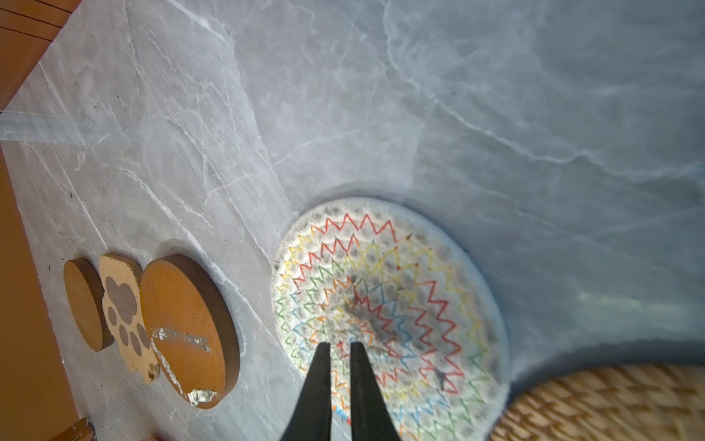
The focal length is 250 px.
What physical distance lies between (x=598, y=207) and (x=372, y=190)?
68 mm

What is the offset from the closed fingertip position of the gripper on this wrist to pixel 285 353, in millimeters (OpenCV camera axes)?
(-33, 25, 49)

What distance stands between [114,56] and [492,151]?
26.0cm

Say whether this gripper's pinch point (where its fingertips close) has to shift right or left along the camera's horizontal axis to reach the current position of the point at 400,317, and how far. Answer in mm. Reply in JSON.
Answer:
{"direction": "right", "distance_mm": 23}

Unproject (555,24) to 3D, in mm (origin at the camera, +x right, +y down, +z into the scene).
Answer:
(57, -48, 66)

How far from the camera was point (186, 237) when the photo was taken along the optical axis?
176 millimetres

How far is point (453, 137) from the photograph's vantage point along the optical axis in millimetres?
83

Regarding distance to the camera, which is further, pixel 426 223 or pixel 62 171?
pixel 62 171

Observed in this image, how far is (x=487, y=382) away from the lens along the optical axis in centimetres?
8.4

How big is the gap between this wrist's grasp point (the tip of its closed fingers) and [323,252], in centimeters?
3.9

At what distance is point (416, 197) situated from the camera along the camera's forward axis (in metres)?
0.09

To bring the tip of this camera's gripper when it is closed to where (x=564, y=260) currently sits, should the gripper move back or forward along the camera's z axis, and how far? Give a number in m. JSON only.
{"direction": "back", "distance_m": 0.021}

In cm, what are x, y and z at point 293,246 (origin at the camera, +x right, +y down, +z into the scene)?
(-2.4, 1.4, 11.9)

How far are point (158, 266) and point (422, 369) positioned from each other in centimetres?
18.5

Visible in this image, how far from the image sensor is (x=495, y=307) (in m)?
0.08

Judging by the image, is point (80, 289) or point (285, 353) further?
point (80, 289)

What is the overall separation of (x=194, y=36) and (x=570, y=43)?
16.8 centimetres

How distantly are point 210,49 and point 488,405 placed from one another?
0.637 ft

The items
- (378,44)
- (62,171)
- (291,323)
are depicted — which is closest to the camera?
(378,44)

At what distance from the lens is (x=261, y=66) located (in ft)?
0.39

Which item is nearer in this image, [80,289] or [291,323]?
[291,323]

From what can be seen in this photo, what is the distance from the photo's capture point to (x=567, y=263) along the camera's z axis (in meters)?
0.07

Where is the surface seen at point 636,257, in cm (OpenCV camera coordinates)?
(7.8, 1.1, 6.6)

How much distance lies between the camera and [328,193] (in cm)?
11.1

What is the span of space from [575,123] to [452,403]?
0.10m

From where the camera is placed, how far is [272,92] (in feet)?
0.38

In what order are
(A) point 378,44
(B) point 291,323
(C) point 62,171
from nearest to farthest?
1. (A) point 378,44
2. (B) point 291,323
3. (C) point 62,171
